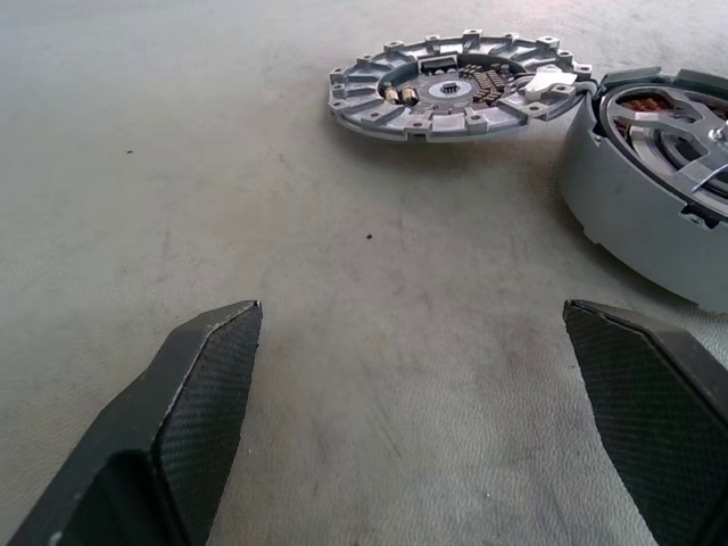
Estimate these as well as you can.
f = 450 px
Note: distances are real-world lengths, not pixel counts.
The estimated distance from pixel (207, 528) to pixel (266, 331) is 35 mm.
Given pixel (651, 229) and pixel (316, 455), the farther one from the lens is pixel (651, 229).
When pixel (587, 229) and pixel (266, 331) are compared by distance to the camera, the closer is pixel (266, 331).
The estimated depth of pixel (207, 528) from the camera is 59 mm.
